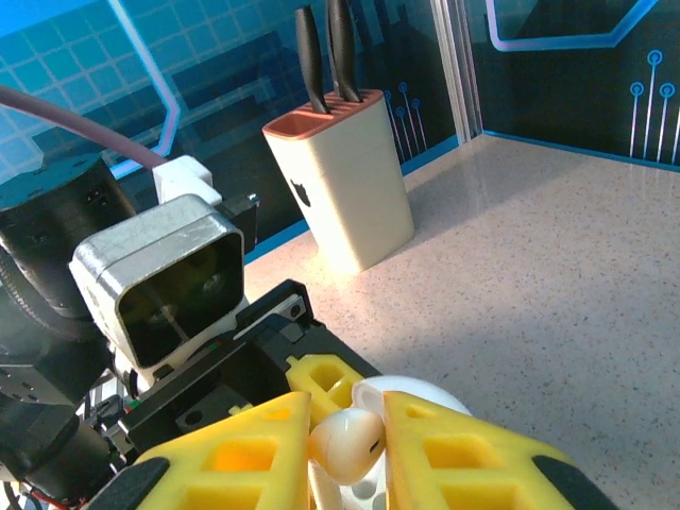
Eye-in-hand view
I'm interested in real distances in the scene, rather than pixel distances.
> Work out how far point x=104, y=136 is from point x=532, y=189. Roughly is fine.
about 57 cm
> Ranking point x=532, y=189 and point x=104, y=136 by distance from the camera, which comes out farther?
point x=532, y=189
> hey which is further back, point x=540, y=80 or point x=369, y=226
point x=540, y=80
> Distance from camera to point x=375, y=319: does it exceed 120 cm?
no
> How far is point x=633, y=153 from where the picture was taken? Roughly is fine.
about 59 cm
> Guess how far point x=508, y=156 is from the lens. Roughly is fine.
about 69 cm
